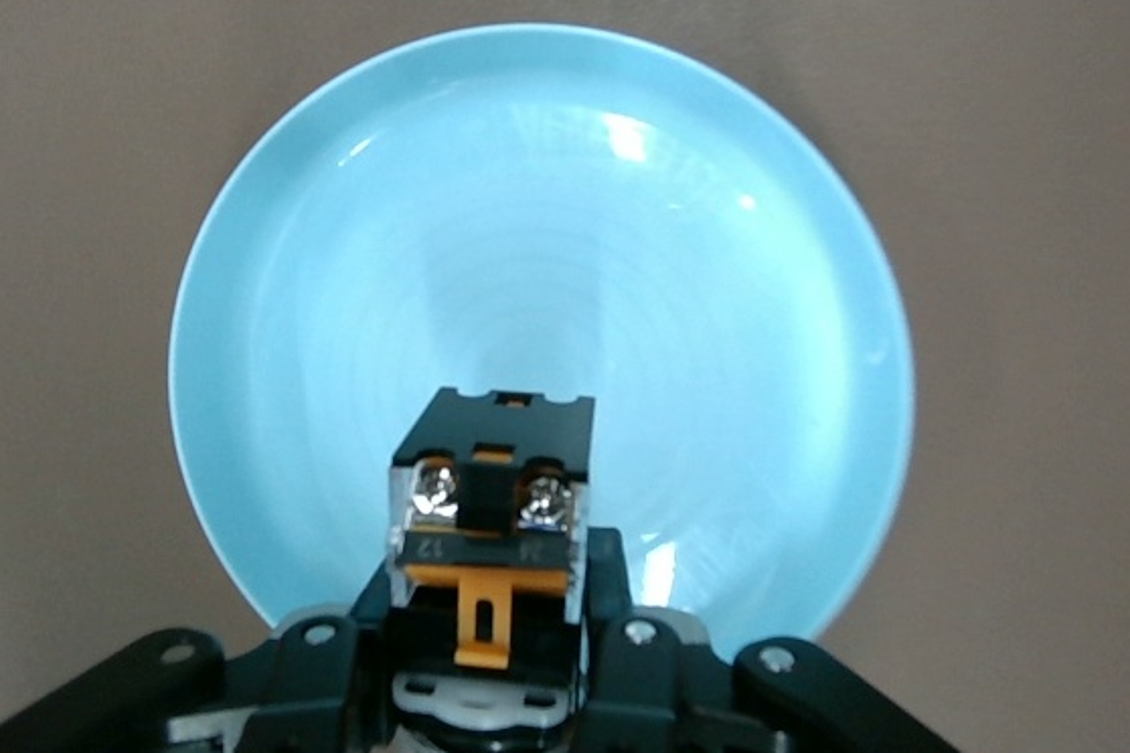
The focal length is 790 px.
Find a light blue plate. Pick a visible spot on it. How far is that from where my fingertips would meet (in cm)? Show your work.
Where the fingertips would meet: at (506, 600), depth ~ 16.4 cm
Light blue plate: at (559, 213), depth ~ 20.3 cm
Ahead = object depth - fingertip depth = 20.3 - 16.4 = 3.9 cm
Right of the fingertips ~ 1.2 cm
Down from the fingertips ~ -8.6 cm
Total distance = sqrt(ahead**2 + right**2 + down**2) = sqrt(3.9**2 + 1.2**2 + (-8.6)**2) = 9.5 cm
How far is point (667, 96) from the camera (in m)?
0.190
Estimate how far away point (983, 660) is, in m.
0.218
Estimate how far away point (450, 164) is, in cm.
20.2
